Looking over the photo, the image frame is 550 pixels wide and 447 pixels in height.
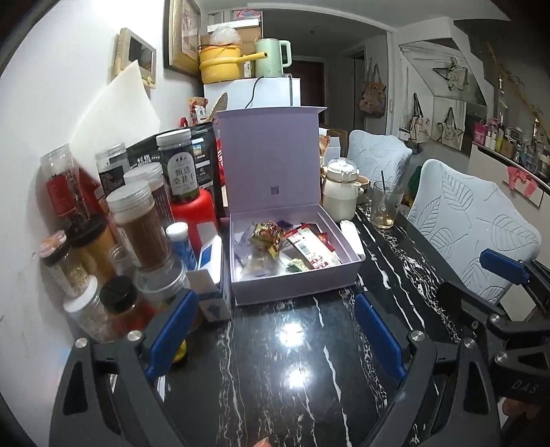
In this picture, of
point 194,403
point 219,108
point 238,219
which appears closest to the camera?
point 194,403

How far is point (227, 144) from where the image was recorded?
41.8cm

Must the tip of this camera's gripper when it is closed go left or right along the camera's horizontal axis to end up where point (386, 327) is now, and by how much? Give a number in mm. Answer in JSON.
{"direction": "right", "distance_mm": 48}

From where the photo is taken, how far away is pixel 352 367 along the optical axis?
0.775ft

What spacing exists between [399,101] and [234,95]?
1614 millimetres

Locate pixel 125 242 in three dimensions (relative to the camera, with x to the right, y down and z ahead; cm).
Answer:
(-17.9, 1.2, 20.8)

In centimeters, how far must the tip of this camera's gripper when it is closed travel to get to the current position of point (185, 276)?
17.7

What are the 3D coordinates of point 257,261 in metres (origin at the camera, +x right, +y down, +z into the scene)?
(-0.030, 0.052, 0.386)

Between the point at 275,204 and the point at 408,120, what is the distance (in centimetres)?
201.7

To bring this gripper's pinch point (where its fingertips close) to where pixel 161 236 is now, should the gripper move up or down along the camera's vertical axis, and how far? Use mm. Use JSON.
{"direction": "up", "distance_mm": 30}

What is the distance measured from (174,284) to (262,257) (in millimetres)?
179

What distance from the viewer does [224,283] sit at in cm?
30.5

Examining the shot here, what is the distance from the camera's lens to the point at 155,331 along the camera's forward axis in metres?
0.073

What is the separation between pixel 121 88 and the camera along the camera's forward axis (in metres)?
0.302

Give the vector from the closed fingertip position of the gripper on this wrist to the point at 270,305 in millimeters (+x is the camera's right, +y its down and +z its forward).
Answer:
(-6, 88, 209)

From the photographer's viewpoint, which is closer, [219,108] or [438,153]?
[219,108]

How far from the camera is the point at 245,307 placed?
336 mm

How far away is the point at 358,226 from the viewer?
0.529 m

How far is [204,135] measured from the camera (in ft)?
1.348

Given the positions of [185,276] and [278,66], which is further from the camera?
[278,66]

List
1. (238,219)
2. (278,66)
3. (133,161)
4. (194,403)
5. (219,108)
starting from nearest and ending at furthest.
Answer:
(194,403), (133,161), (238,219), (219,108), (278,66)

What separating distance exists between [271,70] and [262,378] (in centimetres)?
121.2

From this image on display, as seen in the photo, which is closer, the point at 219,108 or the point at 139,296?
the point at 139,296

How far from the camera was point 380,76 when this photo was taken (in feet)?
5.232

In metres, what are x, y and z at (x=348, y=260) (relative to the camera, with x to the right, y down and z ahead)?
(0.141, 0.052, 0.381)

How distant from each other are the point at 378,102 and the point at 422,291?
2192 millimetres

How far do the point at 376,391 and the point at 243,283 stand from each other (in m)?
0.255
